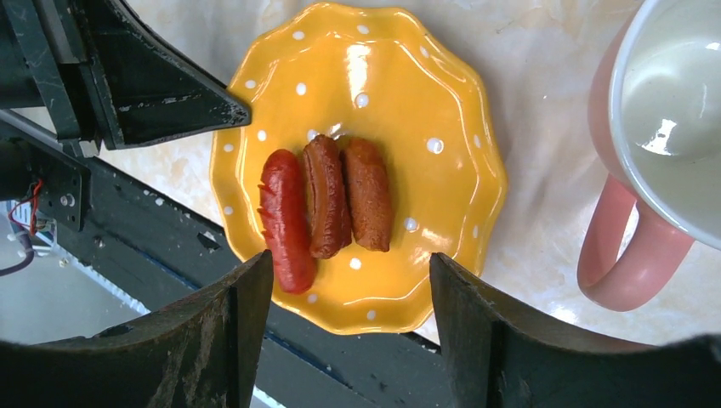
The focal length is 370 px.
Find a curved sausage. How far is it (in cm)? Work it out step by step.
Position in the image: (281, 210)
Edge pixels: (274, 152), (295, 293)
Span in the image = √((295 − 274)² + (293 − 152)²) = 143 px
Actual span ≈ 9.0 cm
Depth = focal length × actual span ÷ span in the image = 370 × 9.0 ÷ 143 = 23.3 cm
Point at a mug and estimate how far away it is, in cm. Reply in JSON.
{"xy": [654, 102], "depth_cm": 16.8}
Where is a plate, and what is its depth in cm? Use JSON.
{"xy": [349, 72], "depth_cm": 21.5}
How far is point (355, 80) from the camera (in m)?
0.21
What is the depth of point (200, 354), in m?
0.08
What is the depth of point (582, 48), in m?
0.17
